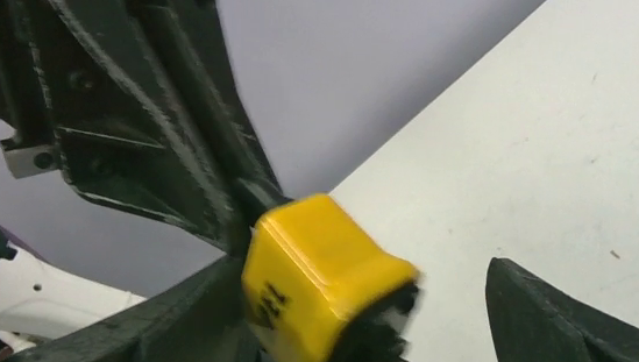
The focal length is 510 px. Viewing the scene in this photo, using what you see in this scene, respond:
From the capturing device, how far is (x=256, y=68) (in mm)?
717

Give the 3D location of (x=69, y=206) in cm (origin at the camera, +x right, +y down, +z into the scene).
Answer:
(-34.5, 3.7, 74.2)

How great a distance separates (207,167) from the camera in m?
0.142

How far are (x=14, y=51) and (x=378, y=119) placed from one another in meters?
0.670

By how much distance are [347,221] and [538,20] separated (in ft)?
2.454

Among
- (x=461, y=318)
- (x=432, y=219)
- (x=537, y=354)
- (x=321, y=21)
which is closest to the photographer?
(x=537, y=354)

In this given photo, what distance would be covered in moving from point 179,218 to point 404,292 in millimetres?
79

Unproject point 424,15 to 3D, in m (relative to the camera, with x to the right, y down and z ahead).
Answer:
(0.159, -0.248, 0.756)

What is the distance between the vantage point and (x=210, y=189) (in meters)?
0.141

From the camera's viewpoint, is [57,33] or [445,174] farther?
[445,174]

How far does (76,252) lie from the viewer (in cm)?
77.6

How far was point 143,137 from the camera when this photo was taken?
0.164 metres

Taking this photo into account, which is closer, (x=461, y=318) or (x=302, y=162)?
(x=461, y=318)

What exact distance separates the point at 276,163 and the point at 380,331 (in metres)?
0.692

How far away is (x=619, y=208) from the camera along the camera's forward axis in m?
0.489

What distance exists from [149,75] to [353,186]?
641mm

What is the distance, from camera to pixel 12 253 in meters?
0.482

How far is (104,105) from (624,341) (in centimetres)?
16.3

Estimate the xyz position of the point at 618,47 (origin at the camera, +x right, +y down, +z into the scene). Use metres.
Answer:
(0.386, -0.174, 0.617)

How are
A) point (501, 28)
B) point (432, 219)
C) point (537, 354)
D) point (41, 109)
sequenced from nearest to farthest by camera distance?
1. point (537, 354)
2. point (41, 109)
3. point (432, 219)
4. point (501, 28)

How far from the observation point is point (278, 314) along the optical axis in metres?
0.126

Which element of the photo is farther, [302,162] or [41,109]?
[302,162]

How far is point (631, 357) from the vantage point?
68 mm
